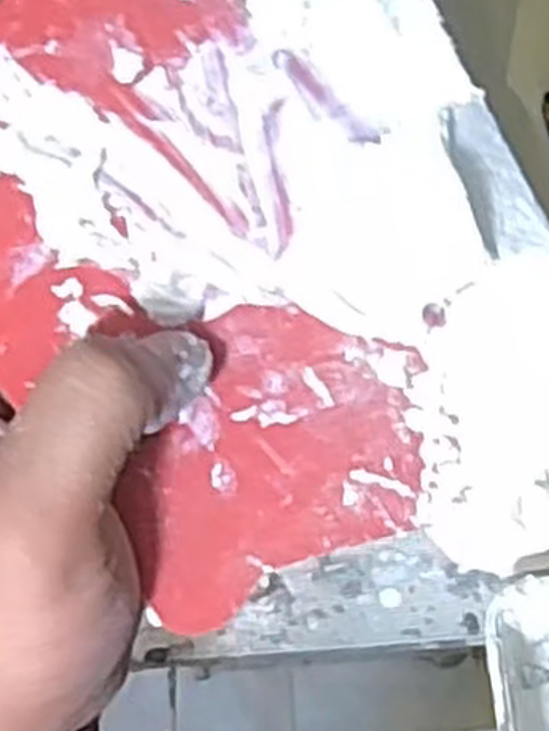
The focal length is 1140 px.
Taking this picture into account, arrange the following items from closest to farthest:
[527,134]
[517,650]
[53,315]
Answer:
[53,315]
[517,650]
[527,134]

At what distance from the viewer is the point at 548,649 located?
18.39 inches

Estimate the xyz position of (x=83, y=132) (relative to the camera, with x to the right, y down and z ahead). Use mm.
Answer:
(-41, -50, 252)

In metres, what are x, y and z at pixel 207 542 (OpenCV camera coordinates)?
(-0.015, 0.041, 0.261)

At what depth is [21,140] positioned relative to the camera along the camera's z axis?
24.8cm

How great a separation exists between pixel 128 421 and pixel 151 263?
1.70 inches

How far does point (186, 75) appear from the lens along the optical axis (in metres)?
0.258

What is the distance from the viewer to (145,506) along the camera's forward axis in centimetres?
25.8

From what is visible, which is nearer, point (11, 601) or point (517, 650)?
point (11, 601)

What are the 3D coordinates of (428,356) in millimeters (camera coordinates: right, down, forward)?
(37, -2, 273)

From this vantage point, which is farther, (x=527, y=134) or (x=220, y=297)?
(x=527, y=134)

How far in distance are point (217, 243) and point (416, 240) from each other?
0.155 ft

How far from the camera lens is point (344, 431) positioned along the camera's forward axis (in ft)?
0.878

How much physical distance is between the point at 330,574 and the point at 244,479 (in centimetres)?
24.0

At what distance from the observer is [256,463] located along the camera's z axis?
0.263 m

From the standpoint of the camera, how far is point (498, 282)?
274mm

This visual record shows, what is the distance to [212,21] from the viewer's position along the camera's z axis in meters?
0.259

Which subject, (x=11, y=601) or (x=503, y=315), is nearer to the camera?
(x=11, y=601)

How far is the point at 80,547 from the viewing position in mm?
227

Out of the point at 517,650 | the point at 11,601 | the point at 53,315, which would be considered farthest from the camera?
the point at 517,650

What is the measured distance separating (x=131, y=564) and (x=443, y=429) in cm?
8.0
